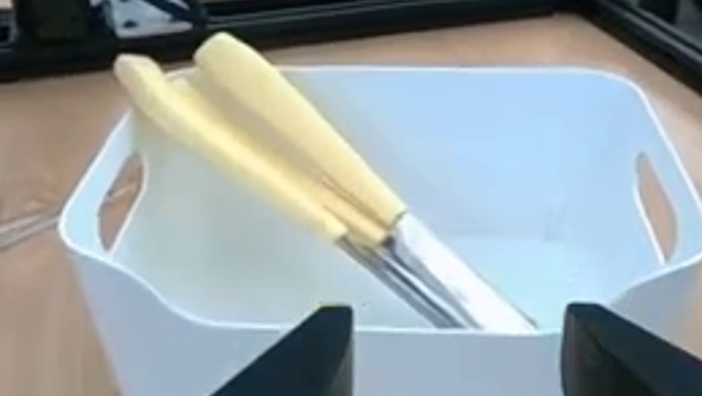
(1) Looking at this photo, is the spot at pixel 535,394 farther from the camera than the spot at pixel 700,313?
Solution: nope
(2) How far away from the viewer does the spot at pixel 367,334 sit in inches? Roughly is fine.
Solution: about 10 inches
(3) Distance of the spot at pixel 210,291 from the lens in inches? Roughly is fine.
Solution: about 14 inches
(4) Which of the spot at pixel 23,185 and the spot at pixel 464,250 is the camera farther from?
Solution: the spot at pixel 23,185
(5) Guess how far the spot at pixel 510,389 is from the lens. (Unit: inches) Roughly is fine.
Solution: about 10 inches
